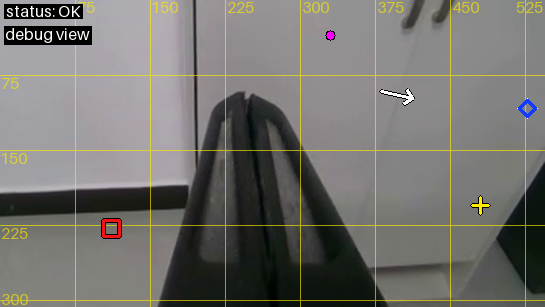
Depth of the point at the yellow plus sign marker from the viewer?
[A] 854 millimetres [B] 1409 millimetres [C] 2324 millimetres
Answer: [A]
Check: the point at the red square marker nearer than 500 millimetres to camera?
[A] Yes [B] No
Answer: [B]
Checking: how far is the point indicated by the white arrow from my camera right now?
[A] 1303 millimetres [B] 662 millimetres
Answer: [B]
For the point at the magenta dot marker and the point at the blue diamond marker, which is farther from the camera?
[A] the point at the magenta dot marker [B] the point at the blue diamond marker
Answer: [B]
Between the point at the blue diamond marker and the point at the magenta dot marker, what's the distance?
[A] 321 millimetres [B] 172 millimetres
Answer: [A]
